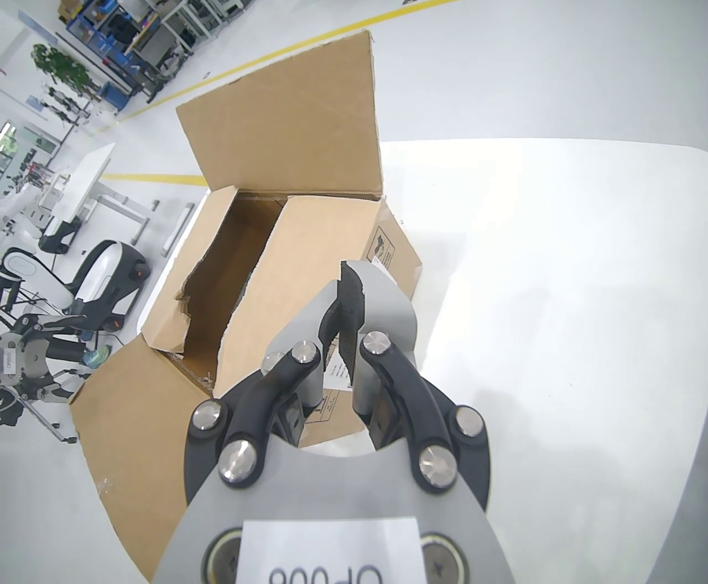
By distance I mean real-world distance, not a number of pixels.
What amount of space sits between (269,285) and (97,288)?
6.558 feet

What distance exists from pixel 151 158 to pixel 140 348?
129.48 inches

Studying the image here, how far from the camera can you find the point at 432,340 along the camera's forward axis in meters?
0.324

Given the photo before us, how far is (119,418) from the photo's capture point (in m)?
0.262

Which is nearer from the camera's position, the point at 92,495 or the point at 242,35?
the point at 92,495

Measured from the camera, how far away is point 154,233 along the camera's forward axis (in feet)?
6.767

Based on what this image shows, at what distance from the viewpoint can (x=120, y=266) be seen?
1634 mm

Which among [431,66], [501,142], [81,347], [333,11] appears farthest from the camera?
[333,11]

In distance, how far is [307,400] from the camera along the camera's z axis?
86 mm

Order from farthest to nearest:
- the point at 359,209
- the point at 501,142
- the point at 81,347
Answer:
the point at 81,347, the point at 501,142, the point at 359,209

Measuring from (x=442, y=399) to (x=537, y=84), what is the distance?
1.549 meters

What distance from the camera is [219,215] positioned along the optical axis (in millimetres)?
328

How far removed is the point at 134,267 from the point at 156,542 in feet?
6.586

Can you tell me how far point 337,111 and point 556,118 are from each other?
1.250m

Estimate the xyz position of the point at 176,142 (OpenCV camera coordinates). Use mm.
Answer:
(-1688, -1365, 2554)

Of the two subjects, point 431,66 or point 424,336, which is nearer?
point 424,336

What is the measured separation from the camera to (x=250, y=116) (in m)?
0.273

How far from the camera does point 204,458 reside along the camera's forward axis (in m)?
0.060

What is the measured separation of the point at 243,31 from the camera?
9.708ft

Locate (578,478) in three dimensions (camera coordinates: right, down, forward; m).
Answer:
(0.217, 0.184, 0.217)

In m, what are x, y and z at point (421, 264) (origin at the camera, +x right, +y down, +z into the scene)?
(0.101, -0.021, 0.352)

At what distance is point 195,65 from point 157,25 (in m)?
0.959

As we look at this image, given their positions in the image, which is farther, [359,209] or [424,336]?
[424,336]
